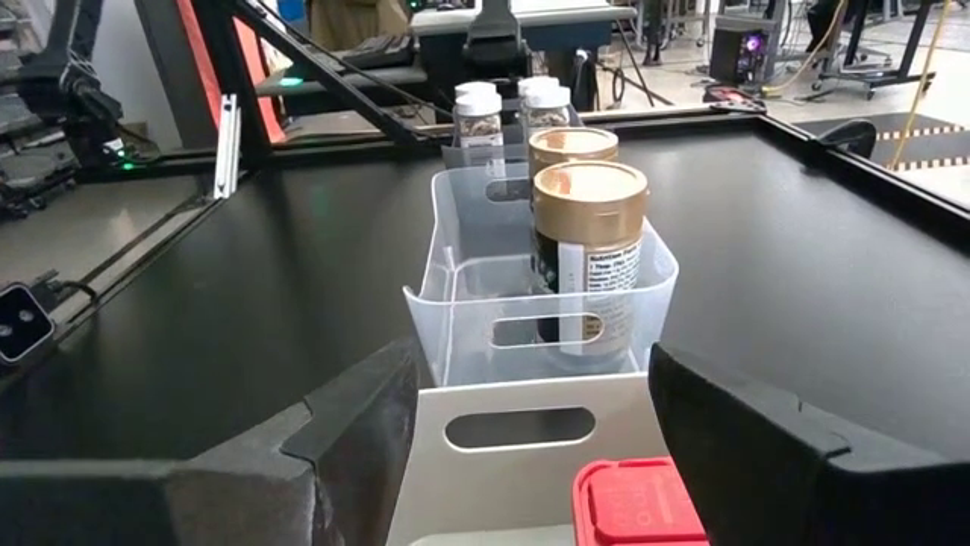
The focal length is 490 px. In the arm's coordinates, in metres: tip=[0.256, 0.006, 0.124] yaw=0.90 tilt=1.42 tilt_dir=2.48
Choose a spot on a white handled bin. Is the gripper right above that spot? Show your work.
White handled bin: at (522, 433)
Spot straight below the gripper: below the image
Error right in the image ≈ -0.003 m
Error up in the image ≈ 0.102 m
Image right, in the arm's axes = (cos(yaw), sin(yaw)) = (cos(0.90), sin(0.90)) = (0.622, 0.783)
Image up, in the arm's axes = (-sin(yaw), cos(yaw)) = (-0.783, 0.622)
Move = error right × image right + error up × image up = -0.003 × (0.622, 0.783) + 0.102 × (-0.783, 0.622) = (-0.082, 0.061) m
New position = tip + move = (0.256, 0.006) + (-0.082, 0.061) = (0.174, 0.067) m
Length of the move = √((-0.082)² + 0.061²) = 0.102 m
Lined up (within 0.02 m)? 0.102 ≥ 0.02, so no
